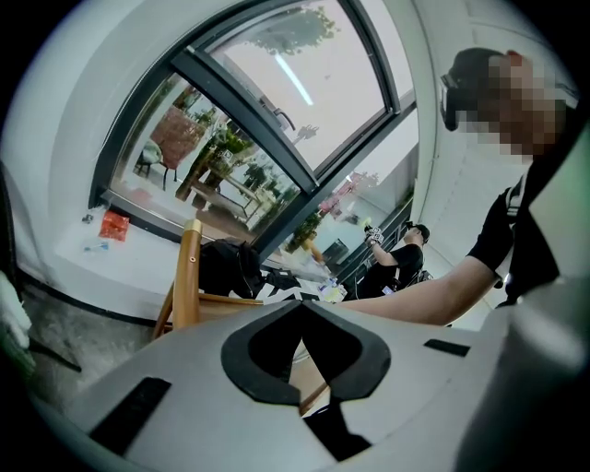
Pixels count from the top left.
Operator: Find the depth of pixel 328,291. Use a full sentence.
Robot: The z-distance from the camera to pixel 328,291 is 146.2 centimeters.
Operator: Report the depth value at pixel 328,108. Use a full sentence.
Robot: Pixel 328,108 is at a depth of 55.9 centimeters.
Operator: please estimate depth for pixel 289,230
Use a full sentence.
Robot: Pixel 289,230 has a depth from the camera of 81.1 centimeters.
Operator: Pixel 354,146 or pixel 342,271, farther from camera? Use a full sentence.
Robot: Looking at pixel 354,146 and pixel 342,271, the one further back is pixel 342,271.
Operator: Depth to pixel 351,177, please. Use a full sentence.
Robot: The depth of pixel 351,177 is 101.2 centimeters.
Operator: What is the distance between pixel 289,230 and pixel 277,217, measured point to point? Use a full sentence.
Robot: The Euclidean distance from pixel 289,230 to pixel 277,217 measures 11.6 centimeters.
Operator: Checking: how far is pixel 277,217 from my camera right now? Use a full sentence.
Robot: Seen from the camera, pixel 277,217 lies at a depth of 84.5 centimeters.
